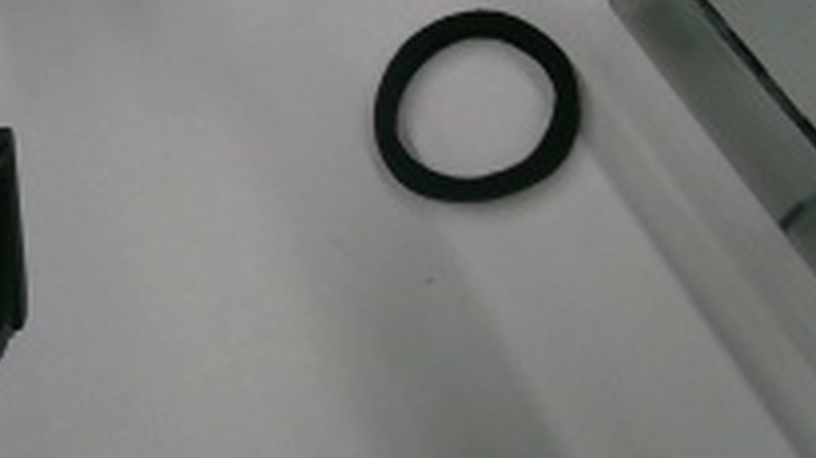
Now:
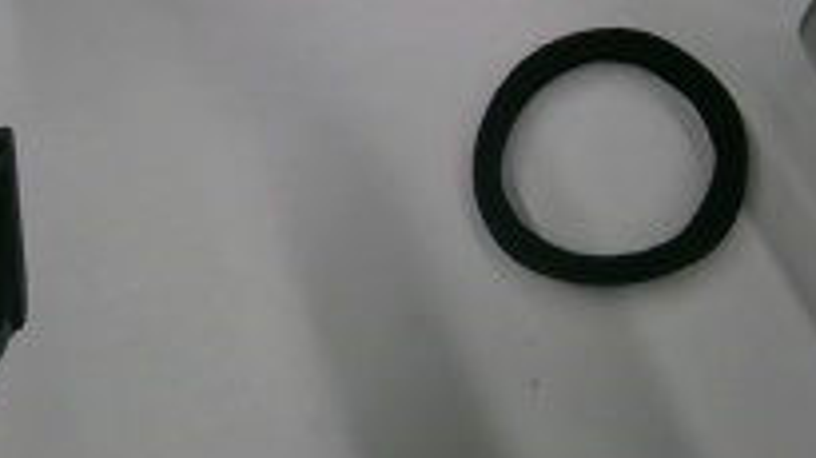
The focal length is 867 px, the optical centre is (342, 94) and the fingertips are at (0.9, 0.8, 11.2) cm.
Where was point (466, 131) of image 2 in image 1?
[368, 98]
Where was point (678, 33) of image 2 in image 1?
[523, 10]
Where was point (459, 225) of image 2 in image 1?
[367, 169]
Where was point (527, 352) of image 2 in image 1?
[422, 257]
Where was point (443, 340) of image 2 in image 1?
[357, 255]
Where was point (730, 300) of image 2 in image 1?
[574, 205]
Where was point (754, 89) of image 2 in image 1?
[582, 47]
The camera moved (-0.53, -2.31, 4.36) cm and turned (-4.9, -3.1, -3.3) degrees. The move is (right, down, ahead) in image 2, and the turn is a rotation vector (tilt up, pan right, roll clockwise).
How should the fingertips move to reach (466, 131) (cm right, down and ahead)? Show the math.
In image 1: (368, 98)
Lens distortion: small
Without the rotation = (368, 98) rotated by (4.9, 3.1, 3.3) degrees = (417, 26)
Parallax in y = 26 - 131 = -105 px
Pixels from centre = 26 - 94 = -68 px
Depth = (focal length * move down - pixels from centre * move ahead) / parallax = (867 * (-2.31) - (-68) * 4.36) / (-105) = (-2002.77 - (-296.48)) / (-105) = -1706.29 / (-105) = 16.3 cm
Right of the camera = (x - centre x) * depth / focal length = (466 - 342) * 16.3 / 867 = 2.3 cm
Down from the camera = (y - centre y) * depth / focal length = (131 - 94) * 16.3 / 867 = 0.7 cm
Offset = (right, down, depth) - fingertips = (2.3, 0.7, 16.3) - (0.9, 0.8, 11.2) = (1.4, -0.1, 5.1) cm
Would closing now pinch that exact spot? no
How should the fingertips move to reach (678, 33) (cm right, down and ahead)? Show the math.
In image 1: (523, 10)
Lens distortion: small
Without the rotation = (523, 10) rotated by (4.9, 3.1, 3.3) degrees = (582, -55)
Parallax in x = 582 - 678 = -96 px
Pixels from centre = 582 - 342 = 240 px
Depth = (focal length * move right - pixels from centre * move ahead) / parallax = (867 * (-0.53) - 240 * 4.36) / (-96) = (-459.51 - 1046.4) / (-96) = -1505.91 / (-96) = 15.7 cm
Right of the camera = (x - centre x) * depth / focal length = (678 - 342) * 15.7 / 867 = 6.1 cm
Down from the camera = (y - centre y) * depth / focal length = (33 - 94) * 15.7 / 867 = -1.1 cm
Offset = (right, down, depth) - fingertips = (6.1, -1.1, 15.7) - (0.9, 0.8, 11.2) = (5.2, -1.9, 4.5) cm
Would closing now pinch that exact spot? no
